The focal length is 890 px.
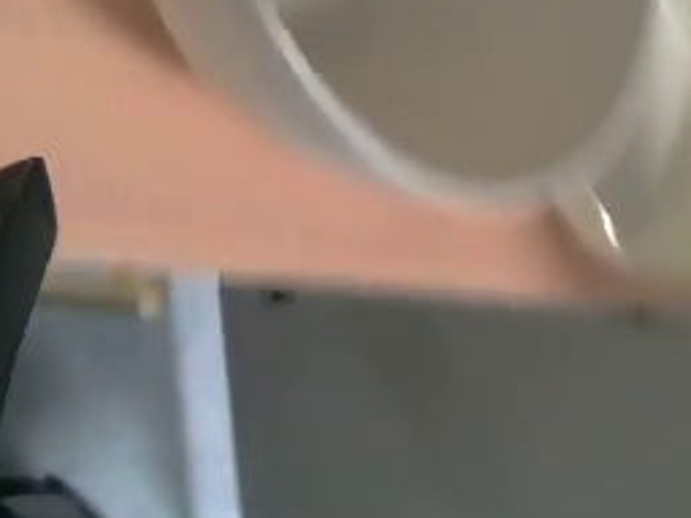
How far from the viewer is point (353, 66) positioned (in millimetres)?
244

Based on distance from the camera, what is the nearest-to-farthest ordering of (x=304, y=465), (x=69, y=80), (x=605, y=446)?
(x=69, y=80) → (x=605, y=446) → (x=304, y=465)

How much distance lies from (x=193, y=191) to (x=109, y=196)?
0.023 metres

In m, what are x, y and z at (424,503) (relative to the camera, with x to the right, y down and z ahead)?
(0.069, 0.215, 0.797)

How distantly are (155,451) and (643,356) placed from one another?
69.0 cm

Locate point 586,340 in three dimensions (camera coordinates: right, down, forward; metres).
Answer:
(0.178, 0.059, 0.665)

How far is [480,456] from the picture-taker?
2.438ft

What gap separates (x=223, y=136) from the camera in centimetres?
22.1

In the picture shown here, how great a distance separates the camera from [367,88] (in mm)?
240

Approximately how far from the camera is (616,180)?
0.342 m

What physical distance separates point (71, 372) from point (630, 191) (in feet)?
2.696

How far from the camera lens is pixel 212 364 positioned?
116.6cm

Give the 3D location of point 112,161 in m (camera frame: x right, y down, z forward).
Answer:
(-0.053, -0.022, 0.200)

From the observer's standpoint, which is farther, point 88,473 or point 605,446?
point 88,473

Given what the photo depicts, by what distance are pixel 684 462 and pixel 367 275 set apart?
17.49 inches

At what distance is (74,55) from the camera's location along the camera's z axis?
195 millimetres

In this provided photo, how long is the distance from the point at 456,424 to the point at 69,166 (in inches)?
23.91

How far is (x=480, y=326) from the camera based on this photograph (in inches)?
29.03

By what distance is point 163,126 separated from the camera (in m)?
0.210

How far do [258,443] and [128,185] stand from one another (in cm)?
83.8

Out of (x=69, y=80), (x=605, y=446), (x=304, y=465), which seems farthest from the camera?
(x=304, y=465)
